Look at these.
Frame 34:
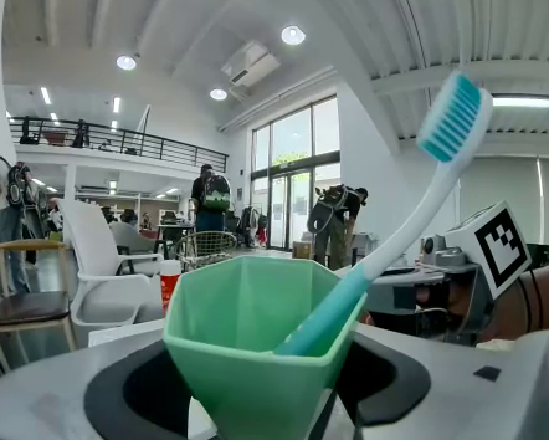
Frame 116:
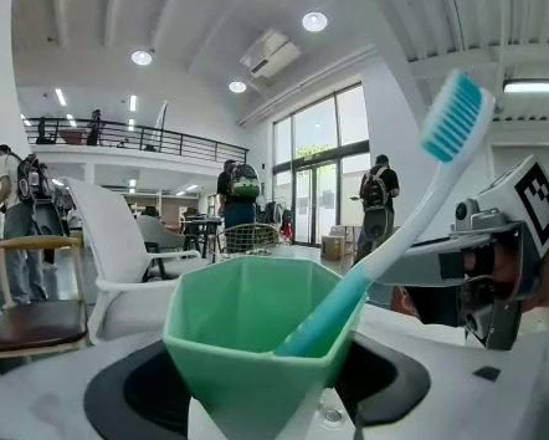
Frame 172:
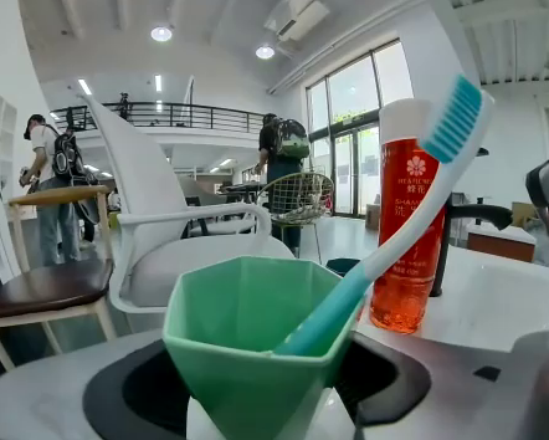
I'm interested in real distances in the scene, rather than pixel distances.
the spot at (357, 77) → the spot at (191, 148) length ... 16.6 ft
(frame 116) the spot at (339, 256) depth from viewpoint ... 12.1 ft
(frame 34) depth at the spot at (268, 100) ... 16.8 ft
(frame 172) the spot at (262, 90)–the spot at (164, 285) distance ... 22.3 ft
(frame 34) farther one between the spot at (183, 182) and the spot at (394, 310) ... The spot at (183, 182)
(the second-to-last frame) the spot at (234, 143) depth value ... 20.9 ft
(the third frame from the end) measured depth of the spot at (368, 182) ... 12.5 ft
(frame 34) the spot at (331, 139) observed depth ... 15.4 ft
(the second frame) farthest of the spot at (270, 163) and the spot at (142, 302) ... The spot at (270, 163)
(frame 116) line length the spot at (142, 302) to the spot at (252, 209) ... 5.1 ft
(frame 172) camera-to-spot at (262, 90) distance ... 18.2 ft
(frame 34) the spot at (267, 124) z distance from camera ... 19.9 ft
